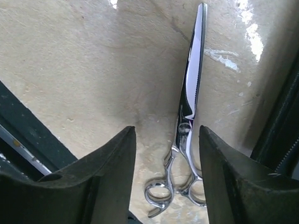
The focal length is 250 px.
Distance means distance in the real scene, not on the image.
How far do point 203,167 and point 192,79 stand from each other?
0.154 feet

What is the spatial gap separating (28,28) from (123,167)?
0.089 meters

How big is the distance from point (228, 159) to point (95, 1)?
0.097m

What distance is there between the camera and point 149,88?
0.481ft

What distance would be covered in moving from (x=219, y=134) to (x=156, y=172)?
5.6cm

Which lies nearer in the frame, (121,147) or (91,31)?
(121,147)

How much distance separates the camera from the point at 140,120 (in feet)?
0.525

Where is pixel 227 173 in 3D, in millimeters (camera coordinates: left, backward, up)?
(-25, -79, -20)

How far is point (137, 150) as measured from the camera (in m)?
0.174

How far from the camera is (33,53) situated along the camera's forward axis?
0.140 m

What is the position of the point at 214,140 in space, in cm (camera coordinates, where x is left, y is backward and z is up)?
(-3.0, -11.3, -1.3)

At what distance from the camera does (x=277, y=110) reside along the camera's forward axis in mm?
127

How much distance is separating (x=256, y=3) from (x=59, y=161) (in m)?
0.164

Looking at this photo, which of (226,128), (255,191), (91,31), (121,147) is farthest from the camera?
(226,128)

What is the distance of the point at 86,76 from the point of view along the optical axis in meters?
0.146

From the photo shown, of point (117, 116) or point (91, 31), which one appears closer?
point (91, 31)

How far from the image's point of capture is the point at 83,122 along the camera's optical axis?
0.164 metres

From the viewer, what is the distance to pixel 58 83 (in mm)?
149

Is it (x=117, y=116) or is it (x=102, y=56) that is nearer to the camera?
(x=102, y=56)

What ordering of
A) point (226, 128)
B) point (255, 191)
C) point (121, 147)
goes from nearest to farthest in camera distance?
point (255, 191)
point (121, 147)
point (226, 128)

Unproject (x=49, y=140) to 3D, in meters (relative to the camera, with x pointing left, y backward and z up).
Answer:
(0.068, -0.177, -0.020)

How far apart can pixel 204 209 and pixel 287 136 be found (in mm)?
107

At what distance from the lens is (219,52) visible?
13.1 cm
